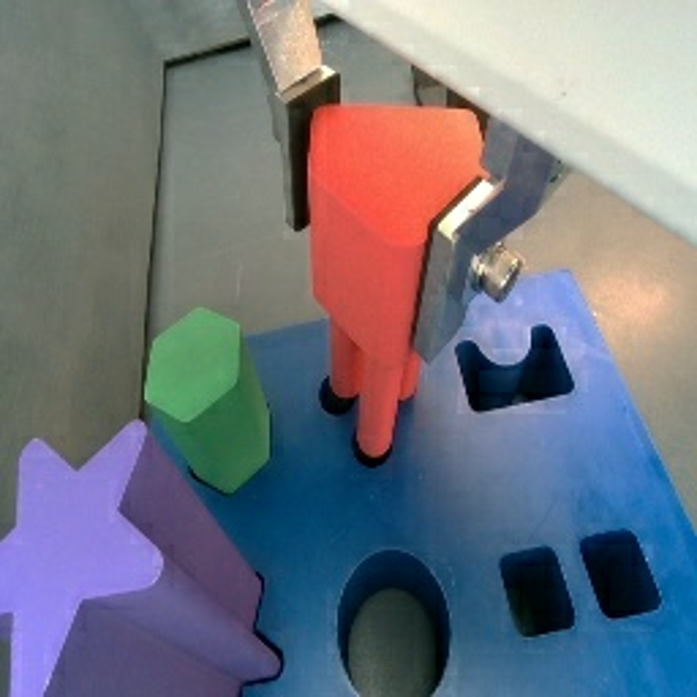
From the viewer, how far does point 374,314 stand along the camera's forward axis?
0.129m

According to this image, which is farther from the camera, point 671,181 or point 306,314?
point 306,314

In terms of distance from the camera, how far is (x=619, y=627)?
15.5cm

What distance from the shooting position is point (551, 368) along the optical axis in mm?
221

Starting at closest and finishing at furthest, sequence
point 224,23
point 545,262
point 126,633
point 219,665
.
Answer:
point 126,633 → point 219,665 → point 545,262 → point 224,23

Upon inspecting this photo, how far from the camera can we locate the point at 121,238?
321mm

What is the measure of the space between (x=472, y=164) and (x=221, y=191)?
0.967 ft

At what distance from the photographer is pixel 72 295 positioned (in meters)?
0.271

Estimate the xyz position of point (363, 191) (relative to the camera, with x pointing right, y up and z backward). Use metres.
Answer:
(0.006, 0.034, -0.119)

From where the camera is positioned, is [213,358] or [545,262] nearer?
[213,358]

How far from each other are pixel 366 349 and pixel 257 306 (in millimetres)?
183

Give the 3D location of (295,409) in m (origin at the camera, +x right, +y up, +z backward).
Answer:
(-0.022, -0.022, -0.211)

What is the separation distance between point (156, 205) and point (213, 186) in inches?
2.03

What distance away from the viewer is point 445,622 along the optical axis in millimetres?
171

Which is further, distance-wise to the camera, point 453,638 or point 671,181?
point 453,638

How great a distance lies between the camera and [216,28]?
1.577 ft

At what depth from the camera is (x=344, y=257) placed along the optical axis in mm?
127

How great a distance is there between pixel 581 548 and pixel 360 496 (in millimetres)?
91

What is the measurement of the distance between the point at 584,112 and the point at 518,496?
145 mm

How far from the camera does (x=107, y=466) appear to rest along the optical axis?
0.300ft

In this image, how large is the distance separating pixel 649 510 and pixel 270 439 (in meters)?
0.164

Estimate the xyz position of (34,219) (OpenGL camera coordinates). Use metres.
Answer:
(-0.199, 0.065, -0.275)

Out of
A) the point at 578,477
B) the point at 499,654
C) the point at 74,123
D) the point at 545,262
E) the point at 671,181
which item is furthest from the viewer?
the point at 74,123
